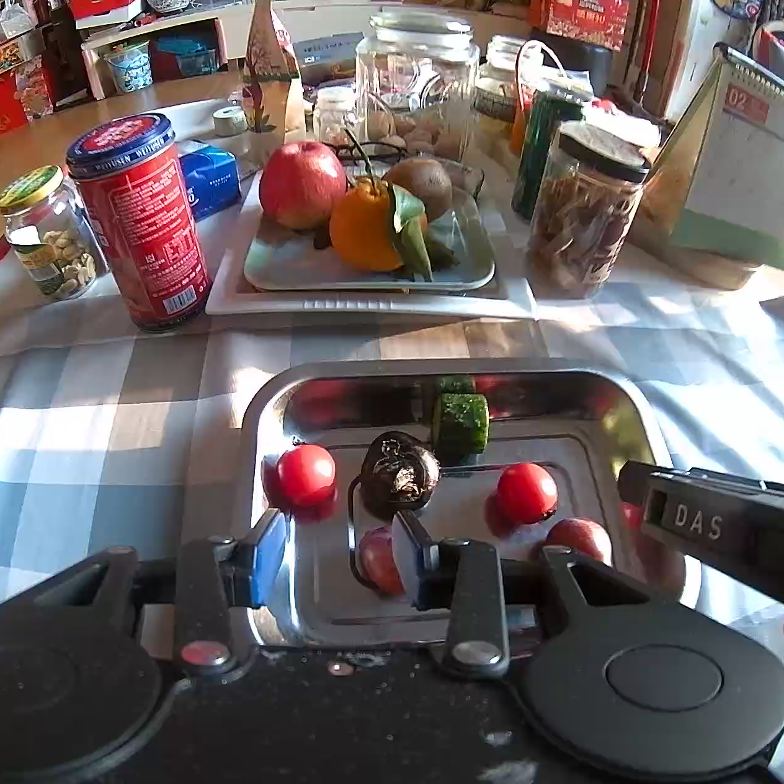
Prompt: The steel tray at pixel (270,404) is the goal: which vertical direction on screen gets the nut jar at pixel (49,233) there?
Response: down

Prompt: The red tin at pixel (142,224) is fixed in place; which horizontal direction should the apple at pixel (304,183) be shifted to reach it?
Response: left

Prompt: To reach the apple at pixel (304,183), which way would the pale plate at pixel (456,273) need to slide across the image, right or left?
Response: left

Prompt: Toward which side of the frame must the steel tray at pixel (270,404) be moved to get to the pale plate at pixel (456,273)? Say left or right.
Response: right

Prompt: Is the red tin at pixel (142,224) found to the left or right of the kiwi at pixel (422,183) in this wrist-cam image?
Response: left

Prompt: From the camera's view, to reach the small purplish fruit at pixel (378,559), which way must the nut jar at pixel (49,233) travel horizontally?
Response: right

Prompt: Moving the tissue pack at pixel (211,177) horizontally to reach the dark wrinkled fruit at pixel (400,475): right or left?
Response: right

